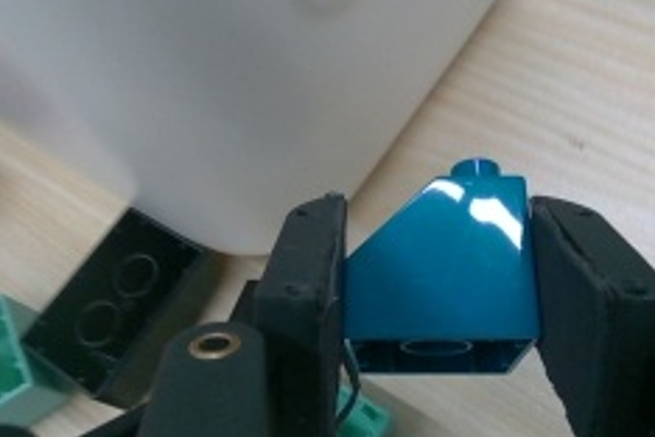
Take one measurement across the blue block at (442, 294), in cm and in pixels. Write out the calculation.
Physical span ≈ 3.5 cm
Endpoints: (442, 177), (442, 371)
Span in pixels = 371 − 177 = 194 px
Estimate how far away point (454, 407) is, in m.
0.17
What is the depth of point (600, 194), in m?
0.19
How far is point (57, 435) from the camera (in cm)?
17.5
